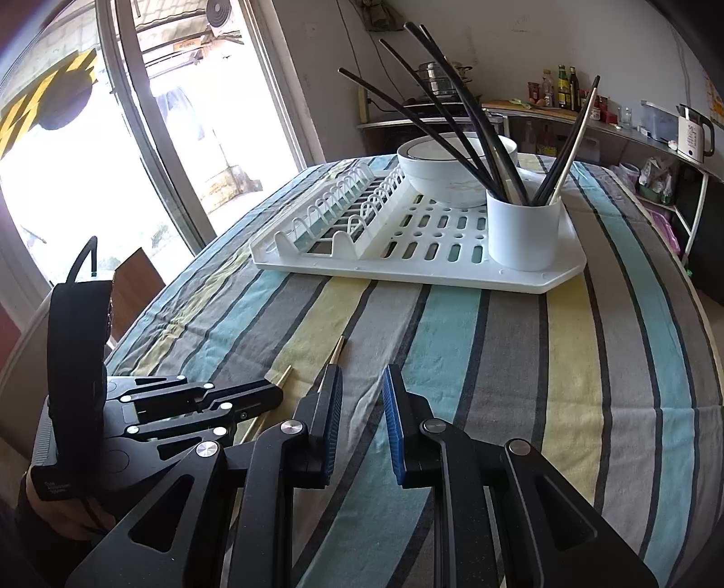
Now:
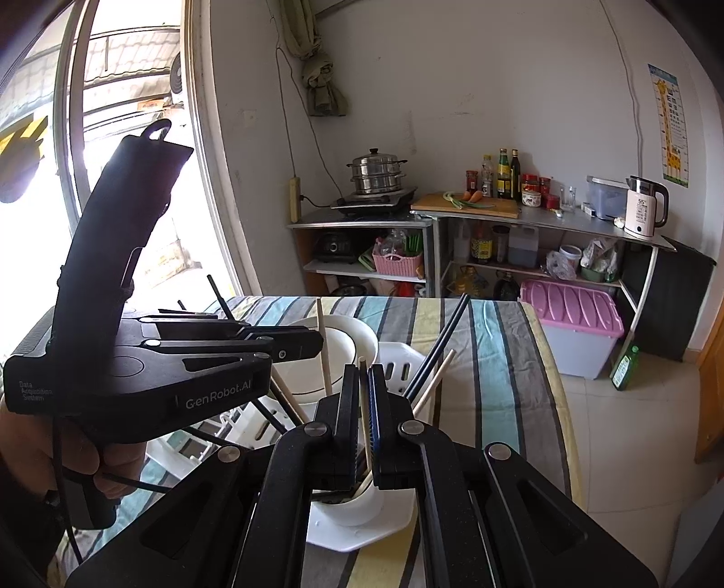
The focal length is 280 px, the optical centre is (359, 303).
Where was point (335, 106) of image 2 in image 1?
[392, 22]
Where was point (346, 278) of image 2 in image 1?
hidden
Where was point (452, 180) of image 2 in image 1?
[515, 90]
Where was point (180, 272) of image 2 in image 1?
[233, 197]
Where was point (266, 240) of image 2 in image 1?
[337, 138]
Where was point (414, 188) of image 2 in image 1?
[479, 94]
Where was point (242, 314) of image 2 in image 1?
[343, 167]
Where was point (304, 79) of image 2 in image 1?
[359, 0]
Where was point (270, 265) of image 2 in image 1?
hidden
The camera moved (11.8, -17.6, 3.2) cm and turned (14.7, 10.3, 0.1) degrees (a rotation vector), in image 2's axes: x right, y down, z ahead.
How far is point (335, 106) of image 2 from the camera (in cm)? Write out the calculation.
In image 1: (392, 22)
Lens distortion: too large to triangulate
Depth ≈ 132.8 cm
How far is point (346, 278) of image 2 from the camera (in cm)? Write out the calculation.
In image 1: hidden, so can't triangulate
Depth ≈ 166.3 cm
